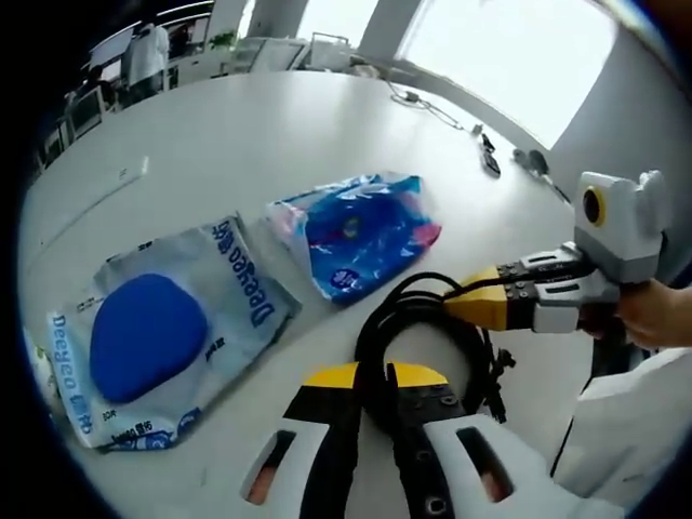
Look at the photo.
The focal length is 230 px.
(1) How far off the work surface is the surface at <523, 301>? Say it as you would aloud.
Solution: Seven centimetres.
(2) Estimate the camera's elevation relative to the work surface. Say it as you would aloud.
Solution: Fourteen centimetres.
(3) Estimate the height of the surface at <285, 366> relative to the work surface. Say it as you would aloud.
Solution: Zero centimetres.
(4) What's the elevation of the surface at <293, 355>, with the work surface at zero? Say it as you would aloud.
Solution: Zero centimetres.
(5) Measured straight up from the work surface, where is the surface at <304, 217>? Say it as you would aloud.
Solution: Four centimetres.
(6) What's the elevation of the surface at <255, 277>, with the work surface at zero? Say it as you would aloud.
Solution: Two centimetres.
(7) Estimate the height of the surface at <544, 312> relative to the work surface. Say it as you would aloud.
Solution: Seven centimetres.
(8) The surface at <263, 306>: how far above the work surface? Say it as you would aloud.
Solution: Two centimetres.
